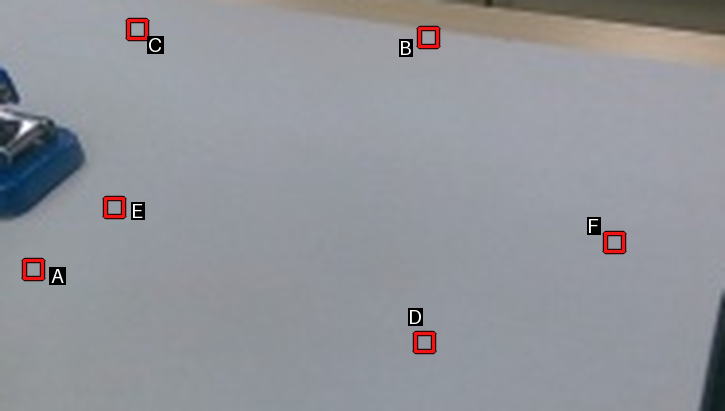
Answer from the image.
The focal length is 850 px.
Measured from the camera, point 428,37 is 41.4 cm away.
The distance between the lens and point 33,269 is 24.2 cm.
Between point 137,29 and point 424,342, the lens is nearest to point 424,342.
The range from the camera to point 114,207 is 27.4 cm.
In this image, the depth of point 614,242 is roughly 27.3 cm.
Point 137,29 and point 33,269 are 19.6 cm apart.
